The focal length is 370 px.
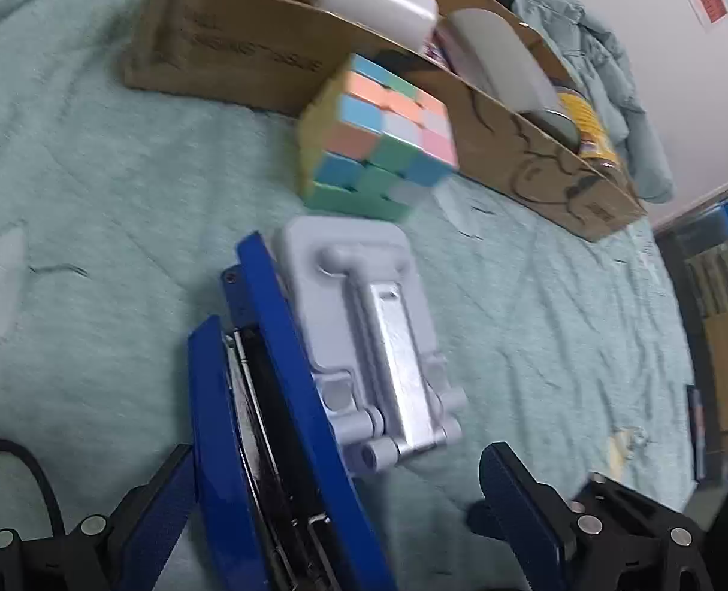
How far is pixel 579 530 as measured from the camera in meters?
0.059

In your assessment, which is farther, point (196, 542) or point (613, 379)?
point (613, 379)

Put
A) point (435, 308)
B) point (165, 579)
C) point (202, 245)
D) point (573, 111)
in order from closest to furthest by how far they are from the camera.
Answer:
point (165, 579)
point (202, 245)
point (435, 308)
point (573, 111)

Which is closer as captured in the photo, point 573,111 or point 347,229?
point 347,229

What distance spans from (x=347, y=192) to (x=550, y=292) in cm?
19.3

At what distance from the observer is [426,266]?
213 mm

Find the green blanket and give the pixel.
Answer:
(42, 180)

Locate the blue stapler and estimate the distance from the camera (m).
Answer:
(282, 438), 0.108 m

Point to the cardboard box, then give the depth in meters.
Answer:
[234, 42], 0.151 meters

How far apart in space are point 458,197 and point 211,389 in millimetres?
216

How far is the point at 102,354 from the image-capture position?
110 mm

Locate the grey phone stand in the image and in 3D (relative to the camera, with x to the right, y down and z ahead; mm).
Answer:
(372, 336), at (3, 16, 143)

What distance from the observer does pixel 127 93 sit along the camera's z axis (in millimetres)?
158

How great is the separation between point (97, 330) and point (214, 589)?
0.358ft

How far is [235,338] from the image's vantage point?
4.75 inches

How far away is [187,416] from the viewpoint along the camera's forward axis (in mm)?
118

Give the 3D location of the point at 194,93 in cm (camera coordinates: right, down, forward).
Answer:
(-9.5, -12.2, 17.6)

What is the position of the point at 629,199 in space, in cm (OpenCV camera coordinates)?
(26.3, -10.5, 28.9)

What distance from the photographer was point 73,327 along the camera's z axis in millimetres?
108

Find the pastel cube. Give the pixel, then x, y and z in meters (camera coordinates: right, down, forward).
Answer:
(383, 145), at (0.009, -0.066, 0.153)

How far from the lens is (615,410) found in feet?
0.908

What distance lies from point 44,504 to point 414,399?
0.487 feet
